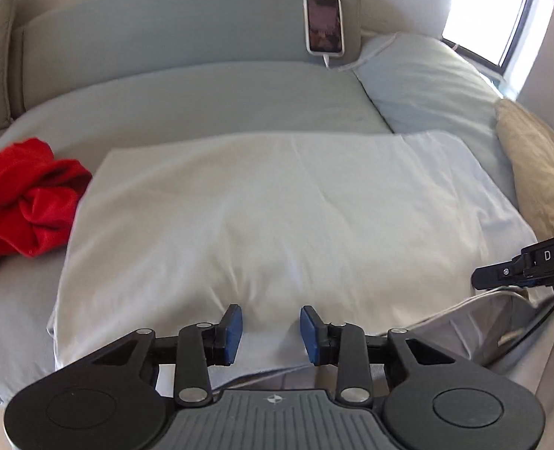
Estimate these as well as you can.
Give me the depth of the grey pillow at (422, 82). (Use "not visible" if it's out of view.) -> 40.8 cm
The spot at pixel (304, 235) and the spot at pixel (280, 177): which of them is farther from the lens? -> the spot at pixel (280, 177)
Camera distance of the charging phone? (Use "not visible" if it's out of view.) -> 48.9 cm
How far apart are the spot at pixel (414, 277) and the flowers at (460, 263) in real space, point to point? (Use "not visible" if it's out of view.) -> not visible
dist the spot at pixel (359, 233) to the spot at pixel (202, 376)? -> 16.9 cm
